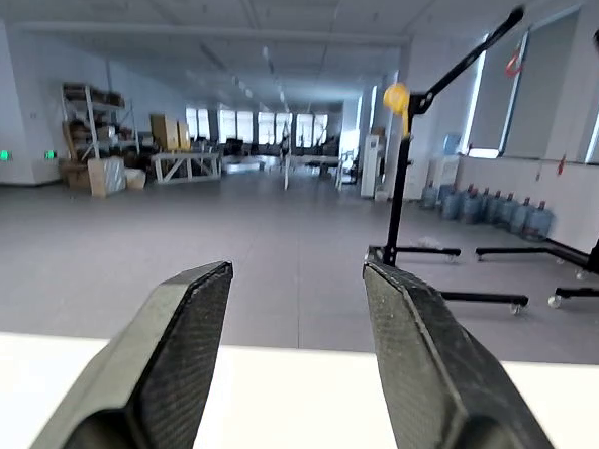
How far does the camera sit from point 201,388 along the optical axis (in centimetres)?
7.2

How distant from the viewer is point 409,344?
2.55 inches

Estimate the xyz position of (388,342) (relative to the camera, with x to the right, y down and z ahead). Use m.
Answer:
(0.023, 0.031, 0.077)

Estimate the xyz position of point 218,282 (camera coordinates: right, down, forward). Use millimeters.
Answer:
(-23, 16, 85)

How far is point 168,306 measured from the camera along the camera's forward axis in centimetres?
6.5

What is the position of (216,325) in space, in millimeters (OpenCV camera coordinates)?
(-23, 28, 83)

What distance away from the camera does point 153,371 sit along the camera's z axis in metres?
0.05

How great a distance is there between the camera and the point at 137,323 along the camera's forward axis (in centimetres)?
6.1

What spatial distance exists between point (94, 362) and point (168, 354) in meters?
0.01

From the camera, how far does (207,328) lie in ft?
0.25

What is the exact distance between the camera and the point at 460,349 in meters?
0.06

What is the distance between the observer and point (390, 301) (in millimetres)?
77

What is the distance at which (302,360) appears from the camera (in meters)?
0.44
